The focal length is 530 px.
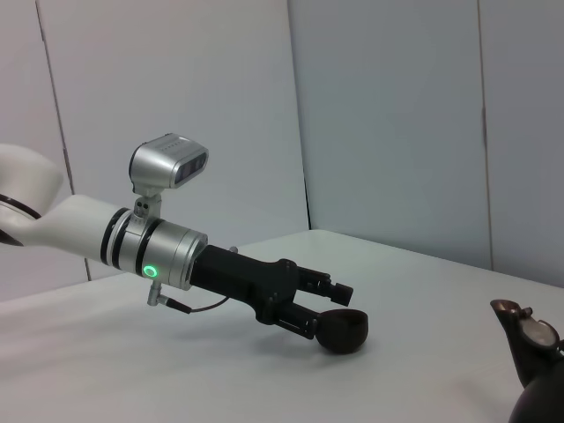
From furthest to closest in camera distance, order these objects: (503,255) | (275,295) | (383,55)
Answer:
1. (383,55)
2. (503,255)
3. (275,295)

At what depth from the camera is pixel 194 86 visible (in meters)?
0.86

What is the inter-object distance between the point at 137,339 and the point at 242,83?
1.623 ft

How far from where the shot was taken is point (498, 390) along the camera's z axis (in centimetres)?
40.4

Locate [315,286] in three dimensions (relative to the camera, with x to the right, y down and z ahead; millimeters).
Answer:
(26, 72, 516)

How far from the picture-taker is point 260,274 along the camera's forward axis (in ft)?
1.55

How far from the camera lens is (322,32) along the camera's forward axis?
874 millimetres

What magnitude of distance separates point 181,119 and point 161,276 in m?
0.44

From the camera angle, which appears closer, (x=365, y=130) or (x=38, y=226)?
(x=38, y=226)

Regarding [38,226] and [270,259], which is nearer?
[38,226]

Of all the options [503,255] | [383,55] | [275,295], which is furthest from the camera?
[383,55]

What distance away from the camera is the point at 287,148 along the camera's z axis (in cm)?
97.0

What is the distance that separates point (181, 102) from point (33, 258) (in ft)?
1.06

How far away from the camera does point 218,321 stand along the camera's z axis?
600 mm

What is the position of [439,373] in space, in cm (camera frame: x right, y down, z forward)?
(12.3, 13.1, 43.8)

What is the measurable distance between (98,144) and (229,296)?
43.7cm

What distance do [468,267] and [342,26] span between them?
412 mm

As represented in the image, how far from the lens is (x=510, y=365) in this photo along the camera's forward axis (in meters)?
0.44

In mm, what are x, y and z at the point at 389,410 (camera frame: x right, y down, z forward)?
(74, 144, 393)

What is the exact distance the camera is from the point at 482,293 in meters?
0.60

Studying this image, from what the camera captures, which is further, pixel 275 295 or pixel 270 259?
pixel 270 259

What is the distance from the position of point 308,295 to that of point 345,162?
12.51 inches

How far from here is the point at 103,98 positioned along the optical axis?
795 mm
